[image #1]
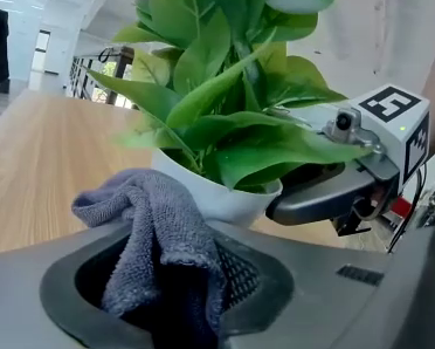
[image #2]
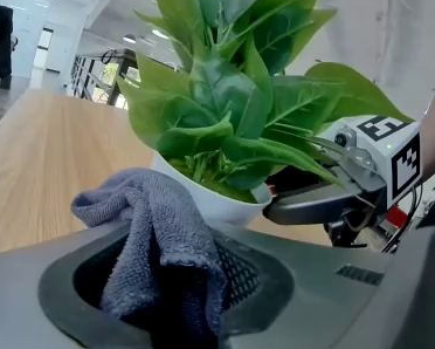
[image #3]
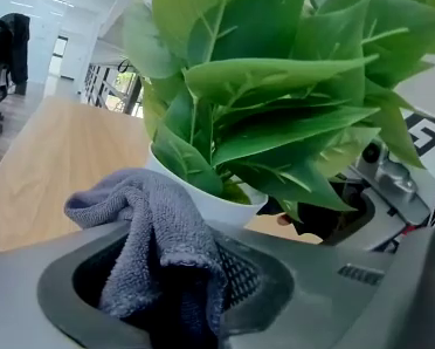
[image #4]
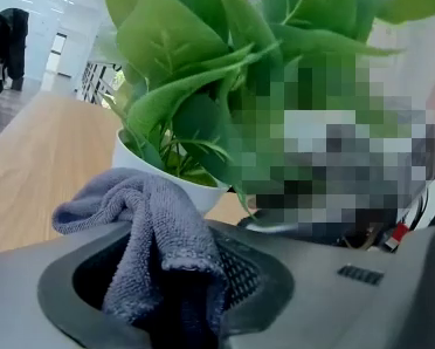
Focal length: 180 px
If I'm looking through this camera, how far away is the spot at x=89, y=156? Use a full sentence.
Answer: The distance from the camera to the spot at x=89, y=156 comes out to 26.2 cm.
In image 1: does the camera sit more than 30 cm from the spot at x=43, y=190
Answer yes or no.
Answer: No.
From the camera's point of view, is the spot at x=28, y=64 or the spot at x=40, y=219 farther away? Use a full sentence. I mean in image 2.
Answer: Out of the spot at x=40, y=219 and the spot at x=28, y=64, the one further from the camera is the spot at x=28, y=64.
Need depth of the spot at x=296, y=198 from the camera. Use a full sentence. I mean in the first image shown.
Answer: The distance from the camera to the spot at x=296, y=198 is 14.0 cm.
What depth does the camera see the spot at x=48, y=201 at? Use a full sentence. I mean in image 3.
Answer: Relative to the camera, the spot at x=48, y=201 sits at a depth of 14.7 cm.
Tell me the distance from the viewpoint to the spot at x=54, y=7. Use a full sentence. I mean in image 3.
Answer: The z-distance from the camera to the spot at x=54, y=7 is 167.2 cm.
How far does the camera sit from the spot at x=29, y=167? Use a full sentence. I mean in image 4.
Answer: From the look of it, the spot at x=29, y=167 is 15.3 cm from the camera.
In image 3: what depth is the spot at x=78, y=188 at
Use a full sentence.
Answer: The spot at x=78, y=188 lies at roughly 19.2 cm from the camera.
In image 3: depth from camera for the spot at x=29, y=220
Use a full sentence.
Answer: Seen from the camera, the spot at x=29, y=220 lies at a depth of 11.5 cm.
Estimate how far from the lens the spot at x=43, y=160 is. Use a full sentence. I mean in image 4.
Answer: From where the picture was taken, the spot at x=43, y=160 is about 18.0 cm away.
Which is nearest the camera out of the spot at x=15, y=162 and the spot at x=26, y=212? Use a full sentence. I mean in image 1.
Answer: Checking the spot at x=15, y=162 against the spot at x=26, y=212, the one with less depth is the spot at x=26, y=212.
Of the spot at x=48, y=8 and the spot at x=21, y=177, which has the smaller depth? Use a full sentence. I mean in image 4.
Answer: Of the spot at x=21, y=177 and the spot at x=48, y=8, the one nearer the lens is the spot at x=21, y=177.
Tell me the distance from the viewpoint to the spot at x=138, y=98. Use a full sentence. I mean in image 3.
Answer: The camera sees the spot at x=138, y=98 at a depth of 74.0 cm.
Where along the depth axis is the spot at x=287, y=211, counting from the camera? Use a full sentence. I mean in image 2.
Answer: The distance from the camera to the spot at x=287, y=211 comes out to 16.9 cm.
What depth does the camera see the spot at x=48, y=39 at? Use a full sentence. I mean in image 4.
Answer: In camera coordinates, the spot at x=48, y=39 has a depth of 196.5 cm.
